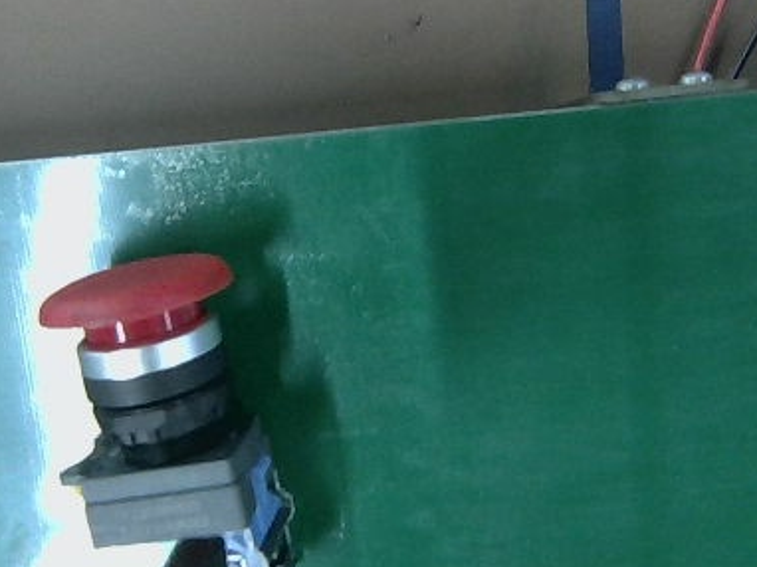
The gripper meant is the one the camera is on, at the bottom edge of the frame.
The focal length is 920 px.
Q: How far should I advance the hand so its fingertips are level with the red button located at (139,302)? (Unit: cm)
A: ~3.3 cm
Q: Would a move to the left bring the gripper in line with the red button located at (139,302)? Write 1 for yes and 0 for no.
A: 1
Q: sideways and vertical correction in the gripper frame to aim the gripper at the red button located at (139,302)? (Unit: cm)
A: 7.3 cm to the left and 3.9 cm up
